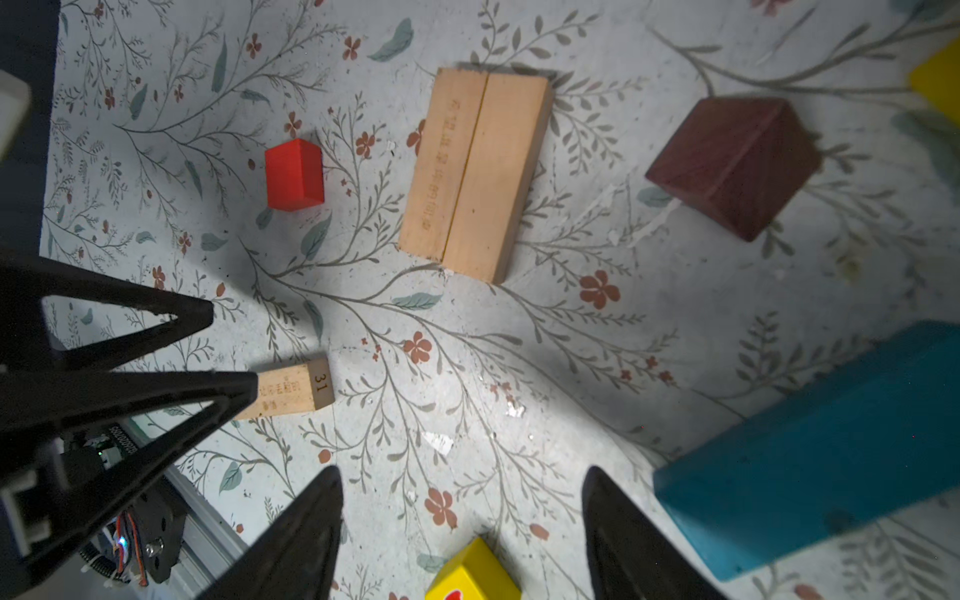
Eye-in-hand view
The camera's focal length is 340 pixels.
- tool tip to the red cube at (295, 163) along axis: 129 mm
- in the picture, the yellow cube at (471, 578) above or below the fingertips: below
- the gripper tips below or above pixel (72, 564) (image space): above
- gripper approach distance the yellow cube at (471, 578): 13 mm
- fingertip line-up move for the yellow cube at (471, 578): right by 5 mm, down by 74 mm
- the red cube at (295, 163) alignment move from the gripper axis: left by 87 mm, up by 64 mm
